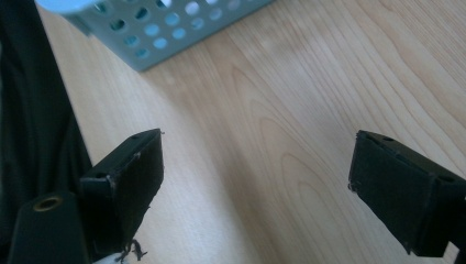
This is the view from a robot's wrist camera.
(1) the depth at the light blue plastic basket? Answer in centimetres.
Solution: 15.3 cm
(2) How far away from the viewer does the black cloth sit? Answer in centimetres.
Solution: 21.9 cm
